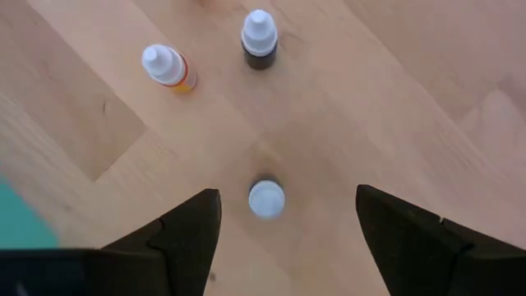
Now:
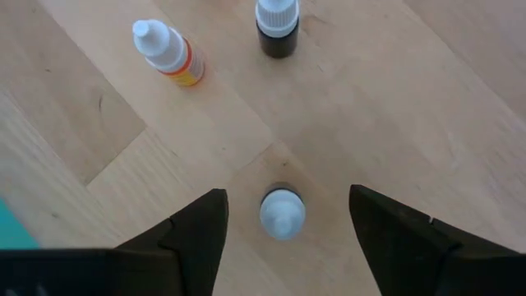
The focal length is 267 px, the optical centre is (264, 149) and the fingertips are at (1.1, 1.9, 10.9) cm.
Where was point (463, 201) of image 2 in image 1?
[410, 186]
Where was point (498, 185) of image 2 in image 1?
[435, 172]
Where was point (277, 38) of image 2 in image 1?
[259, 56]
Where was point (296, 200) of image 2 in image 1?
[278, 188]
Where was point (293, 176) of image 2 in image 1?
[274, 168]
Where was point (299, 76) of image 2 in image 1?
[278, 84]
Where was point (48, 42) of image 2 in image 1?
[50, 52]
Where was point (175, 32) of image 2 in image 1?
[175, 53]
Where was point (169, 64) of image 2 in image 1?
[171, 79]
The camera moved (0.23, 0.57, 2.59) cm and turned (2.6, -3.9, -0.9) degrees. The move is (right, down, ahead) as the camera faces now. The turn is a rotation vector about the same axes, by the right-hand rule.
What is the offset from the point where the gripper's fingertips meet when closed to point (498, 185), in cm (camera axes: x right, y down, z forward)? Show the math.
In image 1: (435, 172)
Lens distortion: small
With the camera's turn undone = (435, 172) rotated by (-2.6, 3.9, 0.9) degrees = (462, 189)
Shift in x = 462 − 498 = -36 px
Pixels from centre = 462 − 264 = 198 px
Depth = (focal length × move right − pixels from centre × move ahead) / shift = (267 × 0.23 − 198 × 2.59) / (-36) = (61.41 − 512.82) / (-36) = -451.41 / (-36) = 12.5 cm
Right of the camera ≈ 11.1 cm
Down from the camera ≈ 1.7 cm
Offset = (right, down, depth) − fingertips = (11.1, 1.7, 12.5) − (1.1, 1.9, 10.9) = (10.0, -0.2, 1.6) cm
Between the fingers? no
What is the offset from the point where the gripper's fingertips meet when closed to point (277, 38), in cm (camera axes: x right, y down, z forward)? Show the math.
In image 1: (259, 56)
Lens distortion: small
With the camera's turn undone = (259, 56) rotated by (-2.6, 3.9, 0.9) degrees = (278, 69)
Shift in y = 69 − 38 = 31 px
Pixels from centre = 69 − 149 = -80 px
Depth = (focal length × move down − pixels from centre × move ahead) / shift = (267 × 0.57 − (-80) × 2.59) / 31 = (152.19 − (-207.2)) / 31 = 359.39 / 31 = 11.6 cm
Right of the camera = (x − centre x) × depth / focal length = (277 − 264) × 11.6 / 267 = 0.6 cm
Down from the camera = (y − centre y) × depth / focal length = (38 − 149) × 11.6 / 267 = -4.8 cm
Offset = (right, down, depth) − fingertips = (0.6, -4.8, 11.6) − (1.1, 1.9, 10.9) = (-0.5, -6.7, 0.7) cm
Between the fingers? no
